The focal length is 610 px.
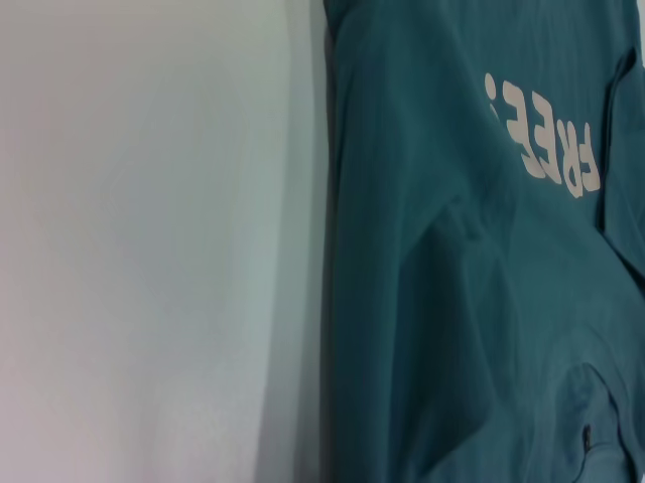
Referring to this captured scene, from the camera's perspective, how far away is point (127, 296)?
143 mm

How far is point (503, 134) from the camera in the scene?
0.277 m

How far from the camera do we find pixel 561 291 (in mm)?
345

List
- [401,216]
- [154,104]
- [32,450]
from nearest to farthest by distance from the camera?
[32,450], [154,104], [401,216]

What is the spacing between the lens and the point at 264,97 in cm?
18.6

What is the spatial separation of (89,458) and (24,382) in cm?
2.2

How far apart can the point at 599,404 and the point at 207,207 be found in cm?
31.1

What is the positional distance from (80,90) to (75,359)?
0.060 meters

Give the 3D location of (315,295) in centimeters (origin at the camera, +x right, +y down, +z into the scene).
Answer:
(0.0, 1.6, 19.4)

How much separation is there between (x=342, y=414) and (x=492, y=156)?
0.141 meters

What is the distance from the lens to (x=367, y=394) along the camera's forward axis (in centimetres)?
18.1

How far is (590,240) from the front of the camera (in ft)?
1.266

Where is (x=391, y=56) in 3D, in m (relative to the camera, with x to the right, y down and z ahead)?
(0.026, -0.065, 0.210)

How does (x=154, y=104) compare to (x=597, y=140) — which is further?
(x=597, y=140)

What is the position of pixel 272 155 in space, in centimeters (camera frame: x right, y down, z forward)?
(-1.3, -2.7, 18.6)

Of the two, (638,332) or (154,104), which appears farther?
(638,332)

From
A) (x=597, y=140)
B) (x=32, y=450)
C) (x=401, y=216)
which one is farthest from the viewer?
(x=597, y=140)

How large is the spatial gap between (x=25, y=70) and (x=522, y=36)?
0.950 feet

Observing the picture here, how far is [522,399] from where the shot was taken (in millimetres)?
273

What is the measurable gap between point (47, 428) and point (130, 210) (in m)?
0.051

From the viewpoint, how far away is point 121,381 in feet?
0.457

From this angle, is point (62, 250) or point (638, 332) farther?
point (638, 332)

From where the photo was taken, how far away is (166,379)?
0.148 meters
